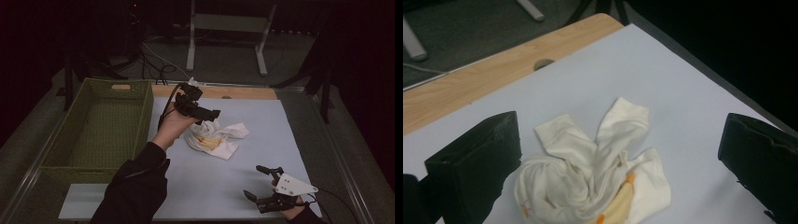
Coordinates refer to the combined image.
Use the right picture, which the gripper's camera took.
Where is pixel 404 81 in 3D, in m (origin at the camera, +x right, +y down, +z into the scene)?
(-1.004, -0.156, 1.029)

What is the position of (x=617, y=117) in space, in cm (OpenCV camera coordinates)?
(2.9, 0.8, 34.2)

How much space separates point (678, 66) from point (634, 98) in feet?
0.482

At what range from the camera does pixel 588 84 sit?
0.372m

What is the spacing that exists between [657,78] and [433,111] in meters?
0.398

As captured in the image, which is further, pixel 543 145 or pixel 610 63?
pixel 610 63

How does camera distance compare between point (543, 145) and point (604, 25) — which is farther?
point (604, 25)

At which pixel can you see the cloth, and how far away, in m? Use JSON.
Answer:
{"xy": [589, 172], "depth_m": 0.270}

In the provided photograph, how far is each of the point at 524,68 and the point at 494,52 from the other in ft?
3.295

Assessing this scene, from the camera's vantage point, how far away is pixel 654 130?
341 millimetres

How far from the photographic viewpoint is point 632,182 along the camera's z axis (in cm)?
25.1

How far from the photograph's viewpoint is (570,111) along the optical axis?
0.335m

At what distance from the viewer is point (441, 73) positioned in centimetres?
108.9

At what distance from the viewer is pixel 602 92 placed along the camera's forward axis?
367 millimetres

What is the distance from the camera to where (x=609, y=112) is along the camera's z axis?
0.343 meters

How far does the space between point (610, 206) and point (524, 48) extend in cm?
35.7

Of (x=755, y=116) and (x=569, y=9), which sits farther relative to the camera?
(x=569, y=9)

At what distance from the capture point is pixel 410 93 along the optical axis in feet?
1.076
